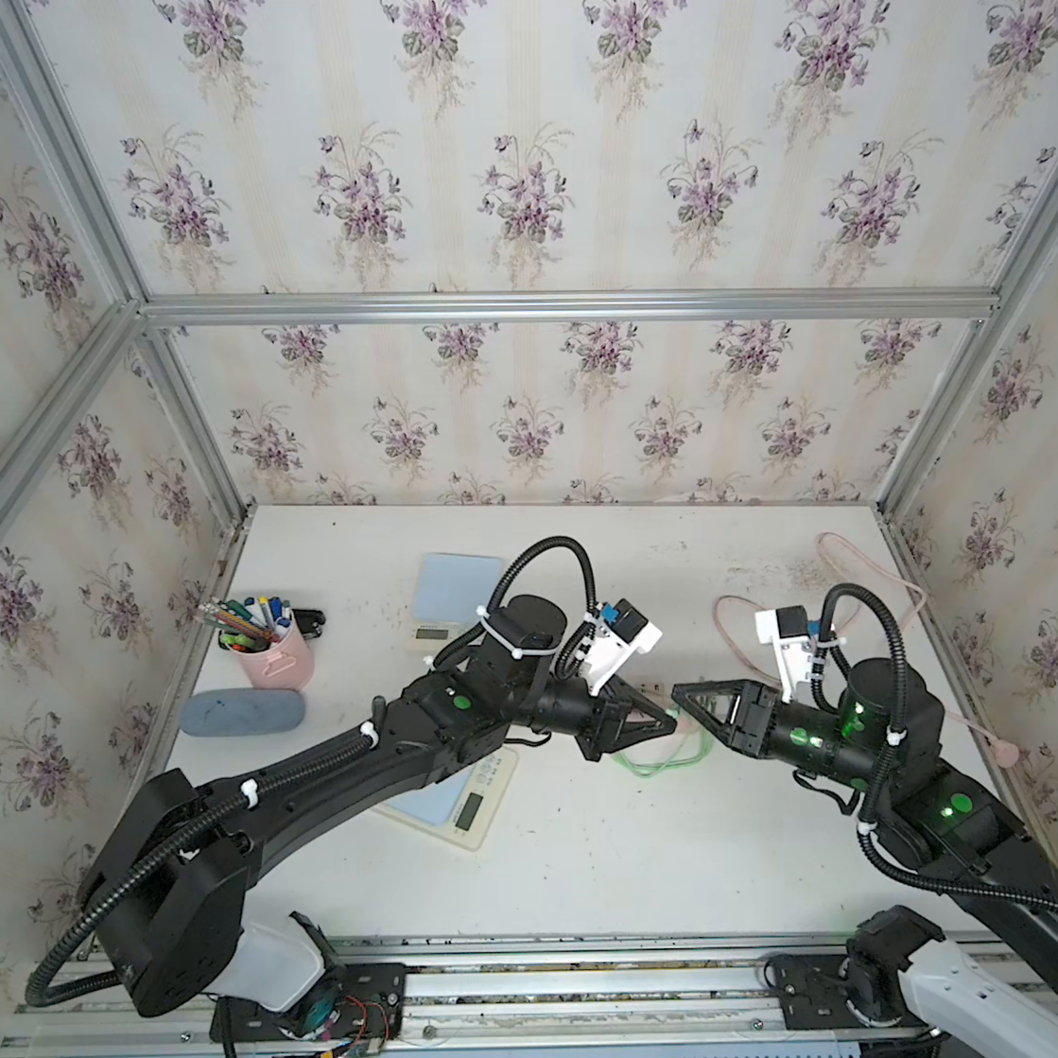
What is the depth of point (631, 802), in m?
0.887
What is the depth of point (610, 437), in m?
1.163
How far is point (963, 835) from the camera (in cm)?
51.8
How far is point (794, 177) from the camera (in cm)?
87.2
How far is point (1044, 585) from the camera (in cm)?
91.8
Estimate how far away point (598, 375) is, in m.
1.082
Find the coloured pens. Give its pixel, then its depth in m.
(251, 623), 0.940 m
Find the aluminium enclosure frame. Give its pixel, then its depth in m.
(991, 308), 0.960 m
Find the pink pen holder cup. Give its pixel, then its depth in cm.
(286, 663), 92.4 cm
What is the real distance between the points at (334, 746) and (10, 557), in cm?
50.8
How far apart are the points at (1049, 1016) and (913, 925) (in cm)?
12.8
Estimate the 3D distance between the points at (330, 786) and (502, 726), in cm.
16.2
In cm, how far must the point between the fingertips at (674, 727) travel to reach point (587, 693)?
11.0
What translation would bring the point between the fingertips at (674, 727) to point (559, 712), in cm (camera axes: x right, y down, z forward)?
-11.9, -2.7, -5.7
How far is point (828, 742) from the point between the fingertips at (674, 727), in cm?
15.7
